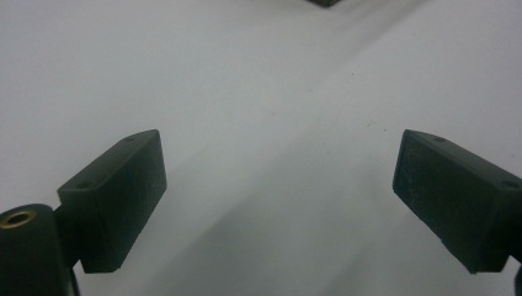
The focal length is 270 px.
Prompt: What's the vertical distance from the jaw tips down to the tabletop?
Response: roughly 0.7 inches

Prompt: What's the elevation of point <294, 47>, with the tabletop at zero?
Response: roughly 0.0 inches

